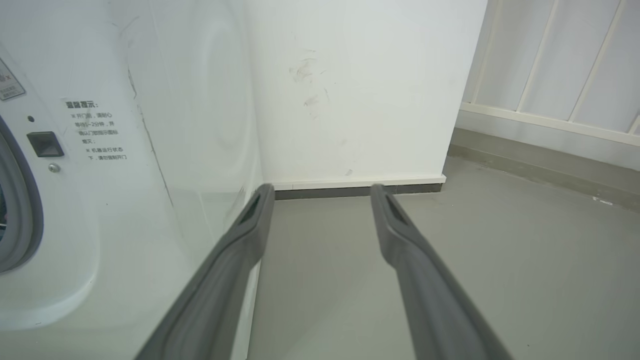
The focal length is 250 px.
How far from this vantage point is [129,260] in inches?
9.81

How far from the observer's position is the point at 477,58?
50.07 inches

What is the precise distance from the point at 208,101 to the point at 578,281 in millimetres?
980

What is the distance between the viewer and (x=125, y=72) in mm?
166

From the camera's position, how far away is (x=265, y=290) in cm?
63.0

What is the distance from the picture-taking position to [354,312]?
573mm

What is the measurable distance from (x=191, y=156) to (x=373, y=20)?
2.228ft

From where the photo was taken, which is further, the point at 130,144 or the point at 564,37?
the point at 564,37

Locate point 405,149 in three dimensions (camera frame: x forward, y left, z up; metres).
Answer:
(0.896, -0.320, 0.100)

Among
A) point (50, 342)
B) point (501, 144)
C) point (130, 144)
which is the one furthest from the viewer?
point (501, 144)

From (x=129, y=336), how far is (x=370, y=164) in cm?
79.3

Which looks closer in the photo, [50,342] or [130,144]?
[130,144]

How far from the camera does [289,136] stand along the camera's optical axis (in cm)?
85.7

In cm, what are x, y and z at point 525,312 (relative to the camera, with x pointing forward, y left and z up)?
(55.7, -49.2, -32.0)

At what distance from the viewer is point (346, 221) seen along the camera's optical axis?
0.86 metres

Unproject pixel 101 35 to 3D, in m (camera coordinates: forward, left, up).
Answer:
(0.152, 0.139, 0.091)

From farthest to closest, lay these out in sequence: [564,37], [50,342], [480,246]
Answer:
[564,37] > [480,246] > [50,342]

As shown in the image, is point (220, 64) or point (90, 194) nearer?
point (90, 194)

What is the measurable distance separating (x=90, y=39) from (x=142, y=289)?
0.25m

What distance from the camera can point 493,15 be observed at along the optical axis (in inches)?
46.06

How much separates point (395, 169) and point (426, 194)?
187 mm

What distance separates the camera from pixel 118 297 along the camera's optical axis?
279 millimetres

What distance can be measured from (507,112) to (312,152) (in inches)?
44.41
